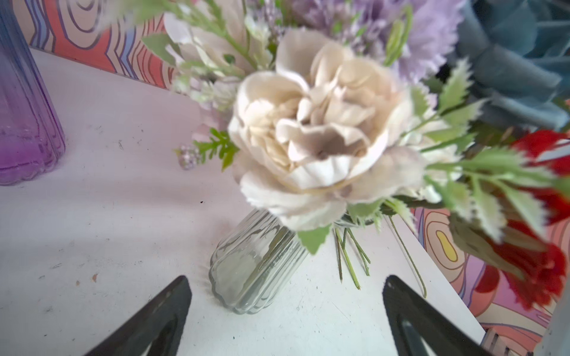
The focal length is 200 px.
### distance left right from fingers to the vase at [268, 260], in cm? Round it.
left: 2

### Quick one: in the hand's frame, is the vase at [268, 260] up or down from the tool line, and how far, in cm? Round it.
down: 8

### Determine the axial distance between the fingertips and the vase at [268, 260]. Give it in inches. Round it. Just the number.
3

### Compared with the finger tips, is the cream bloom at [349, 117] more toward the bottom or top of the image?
top

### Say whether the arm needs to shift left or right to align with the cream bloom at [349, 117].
right

